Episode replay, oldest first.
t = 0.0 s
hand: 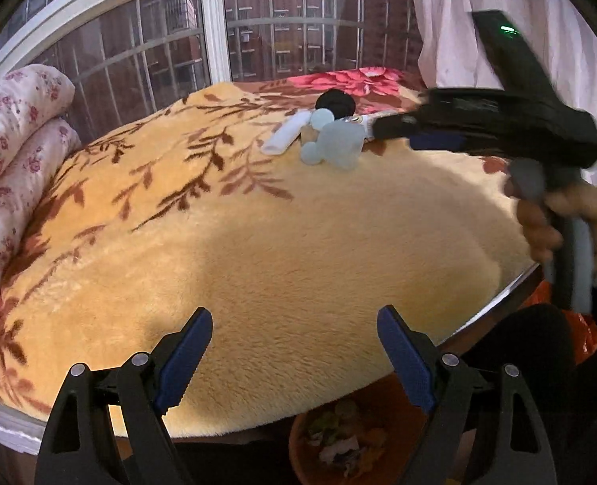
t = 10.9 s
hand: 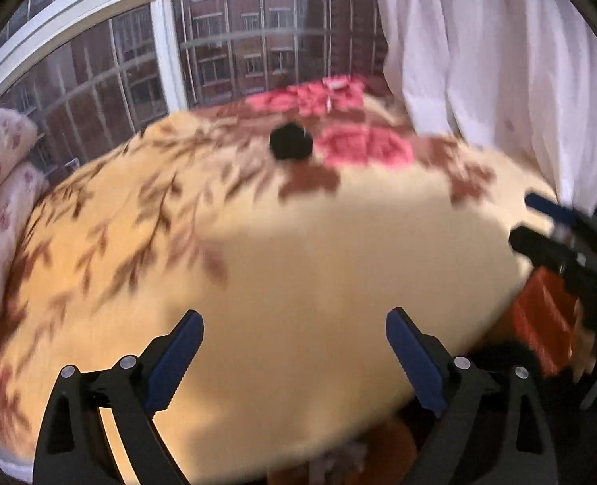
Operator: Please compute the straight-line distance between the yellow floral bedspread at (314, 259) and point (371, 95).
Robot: 638 millimetres.
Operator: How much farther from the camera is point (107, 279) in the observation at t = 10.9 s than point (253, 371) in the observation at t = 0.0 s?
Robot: 100 millimetres.
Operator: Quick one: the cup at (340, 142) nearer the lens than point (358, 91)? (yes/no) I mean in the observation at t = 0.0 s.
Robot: Yes.
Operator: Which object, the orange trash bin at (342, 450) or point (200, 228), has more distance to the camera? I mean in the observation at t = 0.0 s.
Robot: The orange trash bin at (342, 450).
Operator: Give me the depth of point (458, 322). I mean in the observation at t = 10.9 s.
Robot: 167 millimetres.
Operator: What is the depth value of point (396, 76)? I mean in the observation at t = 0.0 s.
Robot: 633 millimetres.
